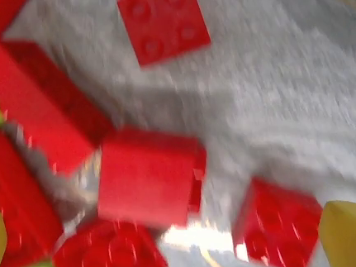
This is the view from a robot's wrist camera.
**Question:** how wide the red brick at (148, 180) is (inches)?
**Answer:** Approximately 1.6 inches.

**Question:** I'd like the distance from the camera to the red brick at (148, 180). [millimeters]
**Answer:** Approximately 129 millimeters.

